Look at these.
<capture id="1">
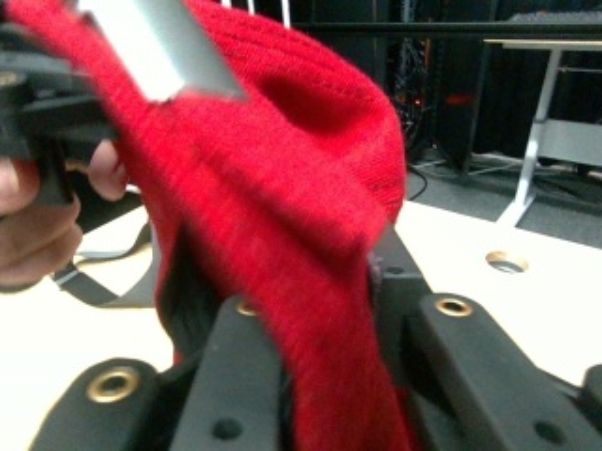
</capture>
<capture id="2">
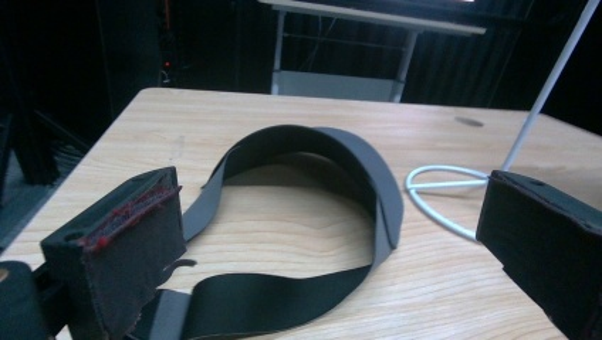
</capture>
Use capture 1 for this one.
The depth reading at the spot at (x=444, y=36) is 1106 mm.
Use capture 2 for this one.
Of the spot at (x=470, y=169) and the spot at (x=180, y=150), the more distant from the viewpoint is the spot at (x=470, y=169).
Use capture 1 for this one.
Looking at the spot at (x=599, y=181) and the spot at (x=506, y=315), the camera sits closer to the spot at (x=506, y=315).
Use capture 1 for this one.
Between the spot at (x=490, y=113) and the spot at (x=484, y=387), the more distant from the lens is the spot at (x=490, y=113).
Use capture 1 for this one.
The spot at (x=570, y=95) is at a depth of 1775 mm.
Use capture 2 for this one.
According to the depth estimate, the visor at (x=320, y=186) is 290 mm from the camera.
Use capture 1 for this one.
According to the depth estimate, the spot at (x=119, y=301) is 486 mm from the camera.
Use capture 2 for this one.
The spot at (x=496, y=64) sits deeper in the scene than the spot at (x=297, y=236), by 2104 mm.
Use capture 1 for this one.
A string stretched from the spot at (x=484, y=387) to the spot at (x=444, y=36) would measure 1232 mm.
